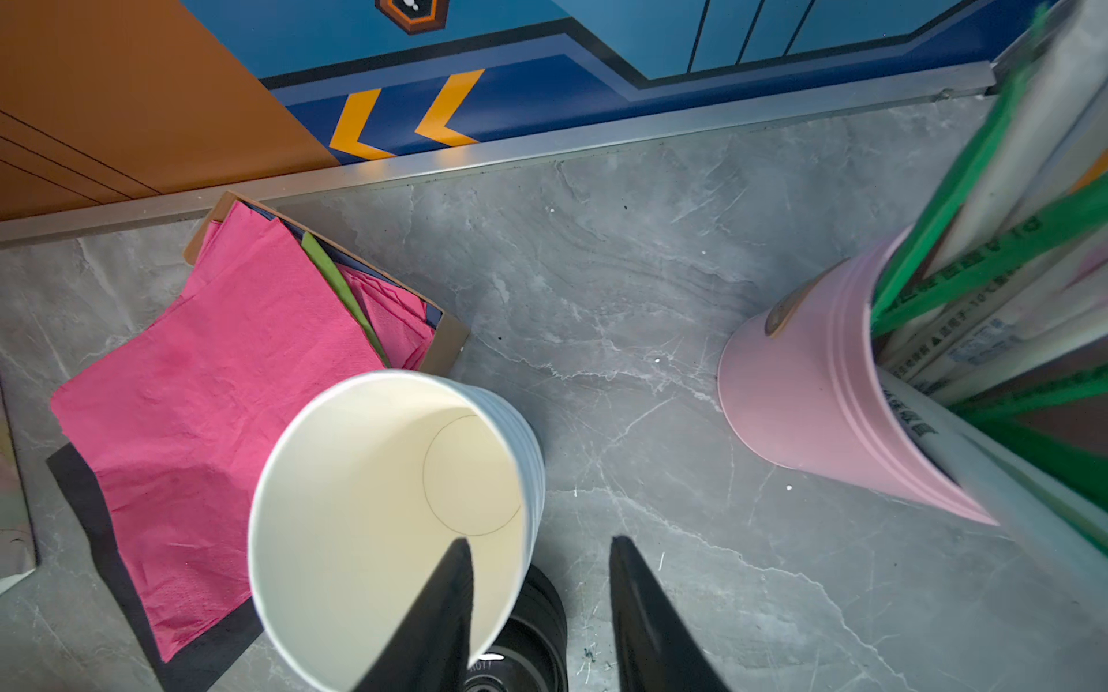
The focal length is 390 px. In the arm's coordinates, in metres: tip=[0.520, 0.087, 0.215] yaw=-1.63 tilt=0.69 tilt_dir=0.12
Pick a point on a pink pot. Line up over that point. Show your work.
Pink pot: pixel (804, 390)
Going straight down, the gripper lands at: (576, 466)
Error right in the image ≈ 0.103 m
Error up in the image ≈ 0.042 m
Image right, in the arm's axes = (cos(yaw), sin(yaw)) = (cos(-1.63), sin(-1.63)) = (-0.059, -0.998)
Image up, in the arm's axes = (-sin(yaw), cos(yaw)) = (0.998, -0.059)
Move = error right · image right + error up · image up = 0.103 · (-0.059, -0.998) + 0.042 · (0.998, -0.059) = (0.036, -0.105) m
Target = tip + move = (0.520, 0.087) + (0.036, -0.105) = (0.556, -0.018) m
Length of the move = √(0.036² + (-0.105)²) = 0.111 m
Already lined up (within 0.02 m)? 0.111 ≥ 0.02, so no
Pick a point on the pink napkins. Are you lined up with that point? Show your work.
Pink napkins: pixel (228, 390)
Going straight down, the gripper lands at: (576, 466)
Error right in the image ≈ -0.249 m
Error up in the image ≈ 0.053 m
Image right, in the arm's axes = (cos(yaw), sin(yaw)) = (cos(-1.63), sin(-1.63)) = (-0.059, -0.998)
Image up, in the arm's axes = (-sin(yaw), cos(yaw)) = (0.998, -0.059)
Move = error right · image right + error up · image up = -0.249 · (-0.059, -0.998) + 0.053 · (0.998, -0.059) = (0.068, 0.245) m
Target = tip + move = (0.520, 0.087) + (0.068, 0.245) = (0.588, 0.332) m
Length of the move = √(0.068² + 0.245²) = 0.254 m
Lined up (within 0.02 m)? 0.254 ≥ 0.02, so no
